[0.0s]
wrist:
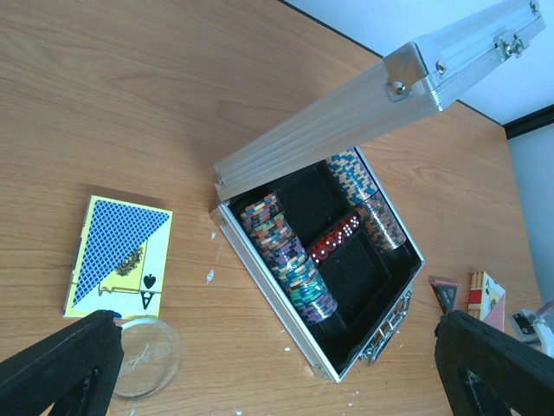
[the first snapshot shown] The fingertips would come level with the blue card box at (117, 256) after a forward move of 148 millimetres.
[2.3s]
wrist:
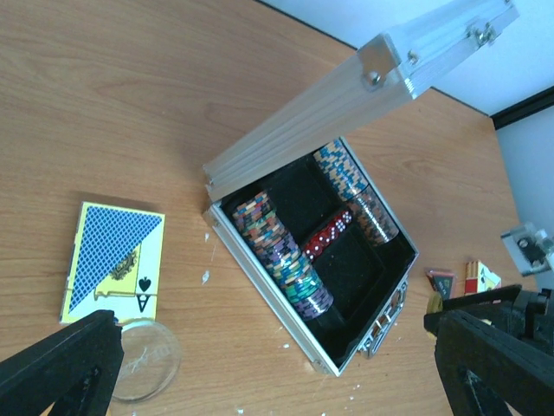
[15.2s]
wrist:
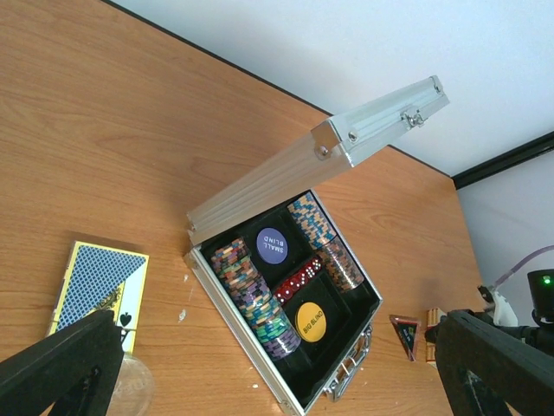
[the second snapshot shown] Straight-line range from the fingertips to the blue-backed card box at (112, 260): 211 millimetres.
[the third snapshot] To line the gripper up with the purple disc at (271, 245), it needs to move 9 millimetres to the left.
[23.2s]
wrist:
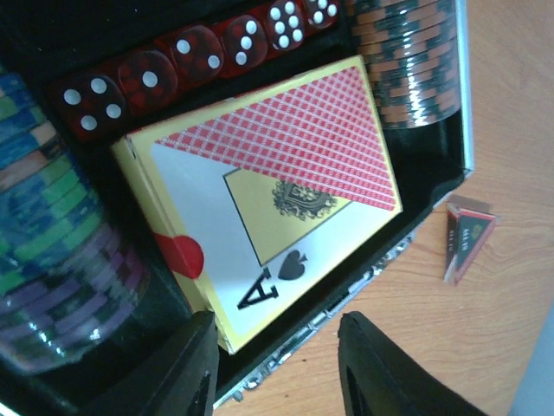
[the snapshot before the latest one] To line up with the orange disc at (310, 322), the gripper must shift right.
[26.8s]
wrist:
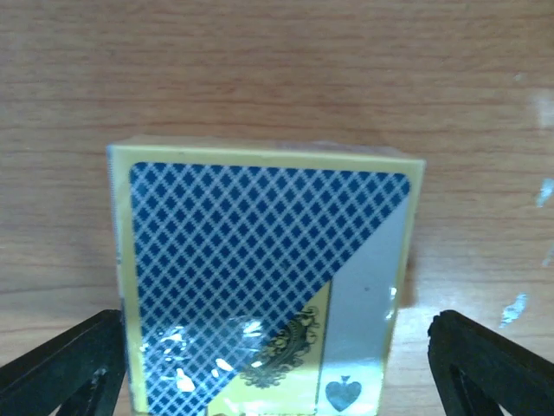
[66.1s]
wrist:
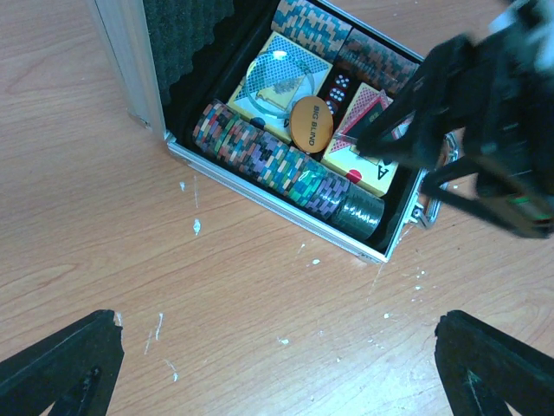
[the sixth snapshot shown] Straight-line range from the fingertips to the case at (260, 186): 200 millimetres.
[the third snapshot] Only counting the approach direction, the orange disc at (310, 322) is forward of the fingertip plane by 251 millimetres.
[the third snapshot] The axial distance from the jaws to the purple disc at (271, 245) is 299 millimetres.
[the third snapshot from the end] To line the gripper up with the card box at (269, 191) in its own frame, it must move 32 millimetres up.
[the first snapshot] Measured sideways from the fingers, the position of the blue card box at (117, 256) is 124 millimetres to the left.
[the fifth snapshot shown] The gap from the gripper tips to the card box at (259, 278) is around 28 millimetres.
